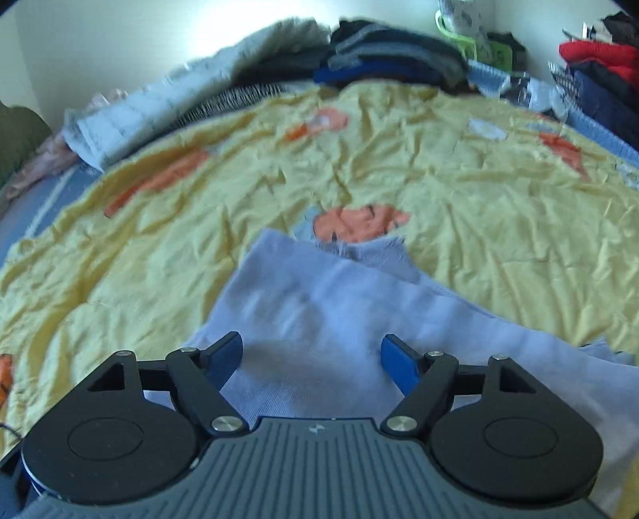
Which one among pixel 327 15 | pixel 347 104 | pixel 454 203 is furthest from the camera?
pixel 327 15

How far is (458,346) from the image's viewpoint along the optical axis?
158 millimetres

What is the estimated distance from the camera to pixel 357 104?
0.363m

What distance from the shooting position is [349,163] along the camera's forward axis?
0.297 meters

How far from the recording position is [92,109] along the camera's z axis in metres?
0.680

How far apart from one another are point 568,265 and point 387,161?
0.211 meters

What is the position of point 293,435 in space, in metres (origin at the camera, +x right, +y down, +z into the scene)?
(-0.004, 0.032, 0.051)

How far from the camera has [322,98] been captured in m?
0.516

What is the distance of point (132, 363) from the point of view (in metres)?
0.076

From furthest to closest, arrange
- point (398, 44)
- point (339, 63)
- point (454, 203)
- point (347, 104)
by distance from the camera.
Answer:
1. point (339, 63)
2. point (398, 44)
3. point (347, 104)
4. point (454, 203)

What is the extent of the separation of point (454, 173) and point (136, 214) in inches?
14.21

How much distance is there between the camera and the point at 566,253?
0.195 m

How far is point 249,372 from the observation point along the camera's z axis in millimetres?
157

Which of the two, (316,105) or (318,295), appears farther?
(316,105)

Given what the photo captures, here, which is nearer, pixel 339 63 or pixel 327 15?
pixel 339 63

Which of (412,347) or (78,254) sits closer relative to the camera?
(412,347)

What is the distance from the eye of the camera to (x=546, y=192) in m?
0.247

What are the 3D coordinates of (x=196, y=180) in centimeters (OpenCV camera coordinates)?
(-14.5, -10.7, 33.2)

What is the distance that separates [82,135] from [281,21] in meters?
0.691

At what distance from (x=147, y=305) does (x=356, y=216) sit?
7.30 inches

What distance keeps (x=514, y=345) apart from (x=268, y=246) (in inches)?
7.14

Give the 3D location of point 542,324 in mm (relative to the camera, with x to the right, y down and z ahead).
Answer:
(158, 39, 160)

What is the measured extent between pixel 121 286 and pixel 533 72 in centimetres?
267.9
